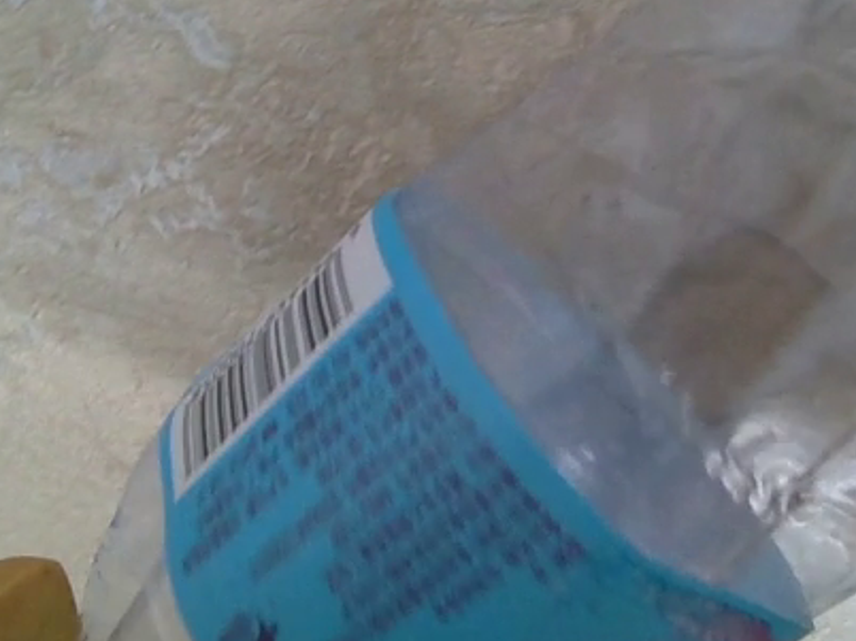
Tell me if the tool tip is pointed at the bottle @ (801,269) with no more than 30 mm of miss.
[a] No
[b] Yes
=> [a]
Distance the end effector must still advance to draw even with the bottle @ (801,269)?
[a] 28 mm
[b] 13 mm
=> [a]
Depth estimate for the light-blue label @ (403,593), please.
[a] 35 mm
[b] 101 mm
[c] 50 mm
[d] 71 mm
=> [d]
